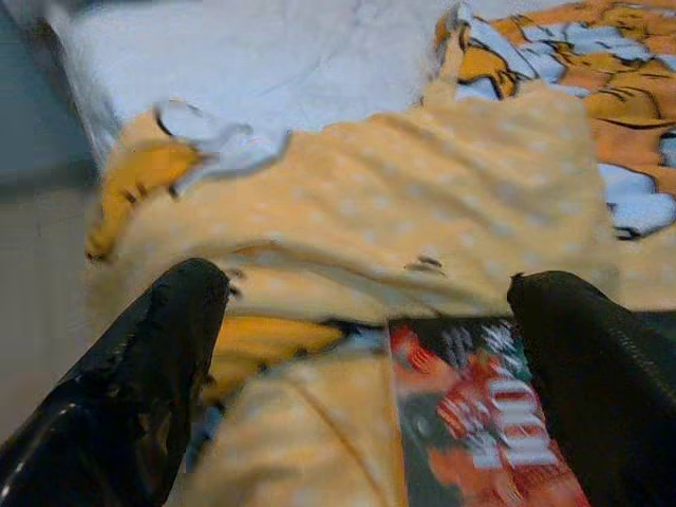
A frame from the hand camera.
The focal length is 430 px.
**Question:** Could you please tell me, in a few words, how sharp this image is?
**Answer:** Rather blurry and soft.

**Question:** Is the separation between pixel [639, 27] and the camera under 20 inches?
**Answer:** No.

**Question:** Report the depth value at pixel [491, 181]. In inches, please. Don't use digits.
**Answer:** Twelve inches.

**Question:** how far is it the book at pixel [475, 424] to pixel [639, 27]
In inches, please. Don't use digits.
**Answer:** Thirty-one inches.

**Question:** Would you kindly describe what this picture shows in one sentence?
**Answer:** Two black gripper fingers are in front of a dark book or magazine with red on its cover and a large "100", lying on yellow patterned fabric with cartoon designs, with a white surface behind.

**Question:** Between the book at pixel [475, 424] and pixel [568, 129], which is nearer the lens?
**Answer:** The book at pixel [475, 424].

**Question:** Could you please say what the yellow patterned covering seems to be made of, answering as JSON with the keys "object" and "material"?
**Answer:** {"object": "yellow patterned covering", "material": "fabric"}

